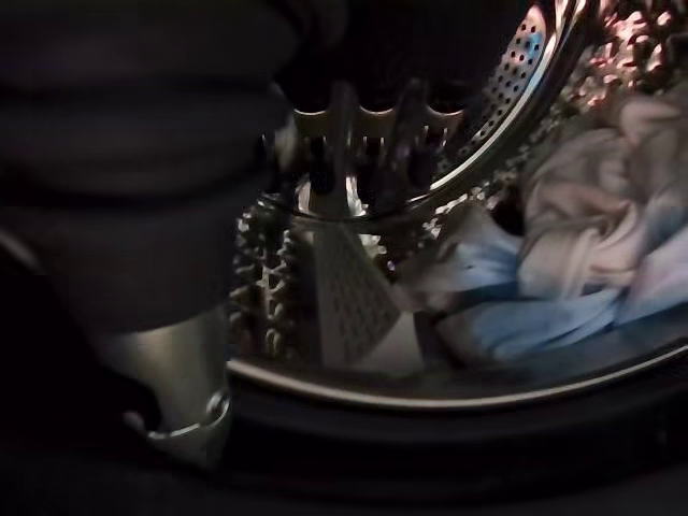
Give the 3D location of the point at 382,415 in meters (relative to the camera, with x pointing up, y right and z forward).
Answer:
(-0.051, 0.020, 0.122)

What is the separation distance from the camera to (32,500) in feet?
0.32

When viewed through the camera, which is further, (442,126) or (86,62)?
(442,126)

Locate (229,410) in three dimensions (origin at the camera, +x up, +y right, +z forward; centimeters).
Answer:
(-3.5, -2.5, 8.8)

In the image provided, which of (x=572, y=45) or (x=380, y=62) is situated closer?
(x=380, y=62)

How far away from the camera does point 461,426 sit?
0.409ft

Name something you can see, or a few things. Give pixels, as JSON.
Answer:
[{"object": "washing machine drum", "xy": [355, 290]}]

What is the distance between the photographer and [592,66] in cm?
36.9

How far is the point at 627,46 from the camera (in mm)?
328

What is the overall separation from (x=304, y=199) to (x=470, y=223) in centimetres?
27.8

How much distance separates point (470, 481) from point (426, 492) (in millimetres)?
17

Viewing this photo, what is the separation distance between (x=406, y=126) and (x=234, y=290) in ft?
0.69

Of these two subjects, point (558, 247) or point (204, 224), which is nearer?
point (204, 224)

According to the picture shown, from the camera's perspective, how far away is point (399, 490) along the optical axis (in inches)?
4.57

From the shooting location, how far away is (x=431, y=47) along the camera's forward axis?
3.42 inches

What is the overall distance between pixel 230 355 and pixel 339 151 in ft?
0.29

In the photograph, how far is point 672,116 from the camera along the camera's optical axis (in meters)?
0.22

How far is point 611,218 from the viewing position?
0.18 m
